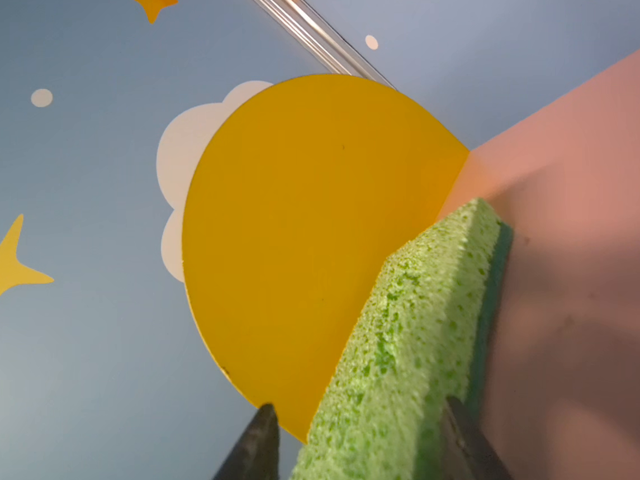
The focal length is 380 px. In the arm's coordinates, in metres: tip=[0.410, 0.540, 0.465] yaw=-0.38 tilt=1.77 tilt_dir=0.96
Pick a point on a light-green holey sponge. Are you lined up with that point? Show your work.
Light-green holey sponge: at (398, 339)
Going straight down, the gripper lands at: (409, 468)
Gap right in the image ≈ 0.012 m (measured in the arm's xy plane; from this camera angle, the point appears left of the landing spot)
Gap up in the image ≈ 0.038 m
Image right, in the arm's axes = (cos(yaw), sin(yaw)) = (cos(-0.38), sin(-0.38)) = (0.929, -0.371)
Image up, in the arm's axes = (-sin(yaw), cos(yaw)) = (0.371, 0.929)
Move = gap right * image right + gap up * image up = 0.012 * (0.929, -0.371) + 0.038 * (0.371, 0.929) = (0.025, 0.031) m
Target = tip + move = (0.410, 0.540) + (0.025, 0.031) = (0.435, 0.571) m
Length of the move = sqrt(0.025^2 + 0.031^2) = 0.040 m
Lined up (within 0.02 m)? 0.040 >= 0.02, so no
